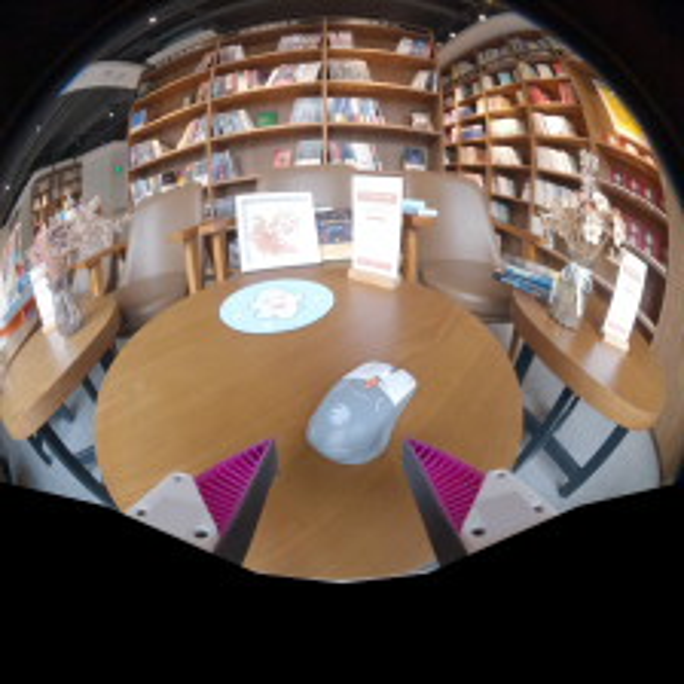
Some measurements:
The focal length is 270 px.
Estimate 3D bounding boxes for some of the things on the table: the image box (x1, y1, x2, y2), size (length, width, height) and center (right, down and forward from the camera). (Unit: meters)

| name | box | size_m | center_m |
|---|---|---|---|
| gray computer mouse | [305, 363, 415, 464] | [0.115, 0.059, 0.037] | [0.022, 0.060, 0.235] |

